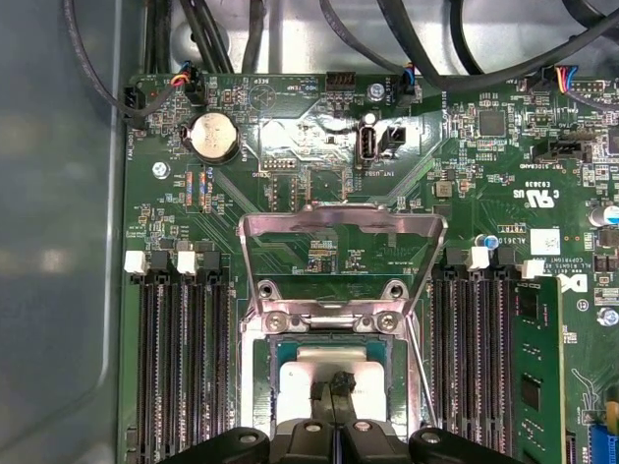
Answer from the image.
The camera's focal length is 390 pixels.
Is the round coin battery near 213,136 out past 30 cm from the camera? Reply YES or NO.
NO
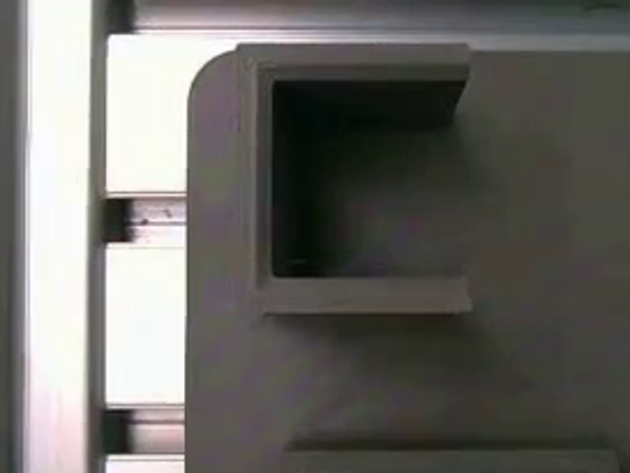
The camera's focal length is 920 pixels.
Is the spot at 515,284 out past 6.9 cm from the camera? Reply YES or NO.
YES
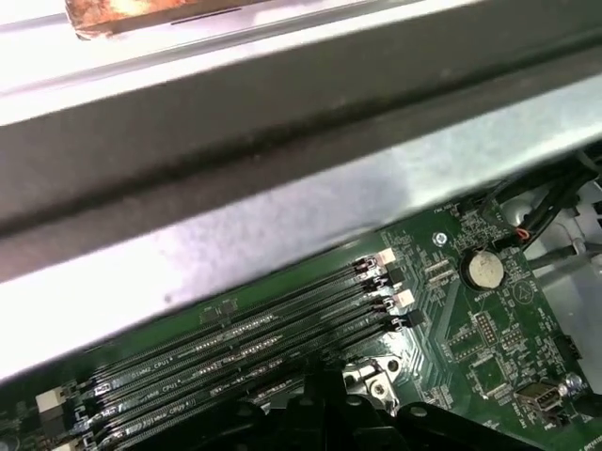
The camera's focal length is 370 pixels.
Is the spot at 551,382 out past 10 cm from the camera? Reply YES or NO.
YES
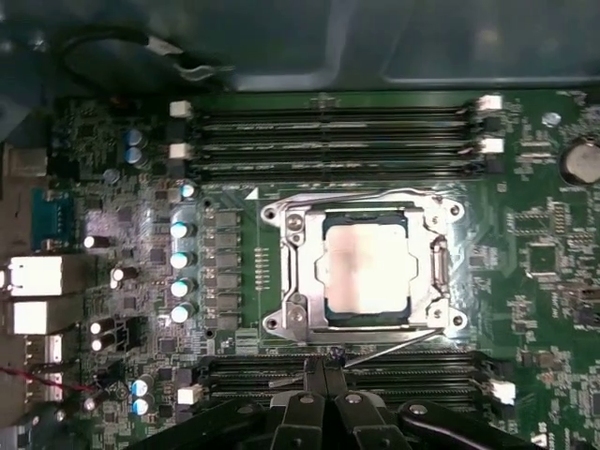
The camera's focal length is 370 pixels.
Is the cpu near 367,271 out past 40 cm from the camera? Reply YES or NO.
NO
